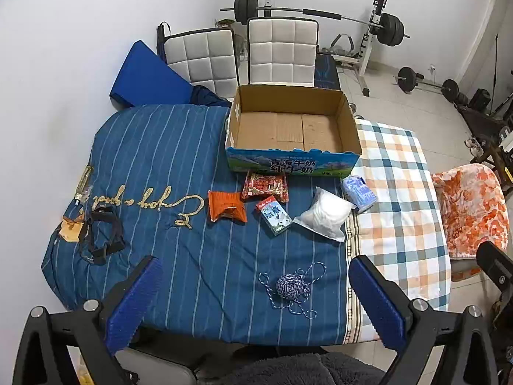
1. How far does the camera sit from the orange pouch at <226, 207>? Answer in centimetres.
51 centimetres from the camera.
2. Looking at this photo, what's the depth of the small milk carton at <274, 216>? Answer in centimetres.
It's 52 centimetres away.
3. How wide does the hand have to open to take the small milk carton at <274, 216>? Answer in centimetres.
That'd be about 5 centimetres.
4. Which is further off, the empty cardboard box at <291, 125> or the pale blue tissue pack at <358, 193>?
I think the empty cardboard box.
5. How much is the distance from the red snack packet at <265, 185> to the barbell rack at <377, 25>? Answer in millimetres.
Around 1890 millimetres, point to point.
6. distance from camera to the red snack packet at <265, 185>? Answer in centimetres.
Approximately 56 centimetres.
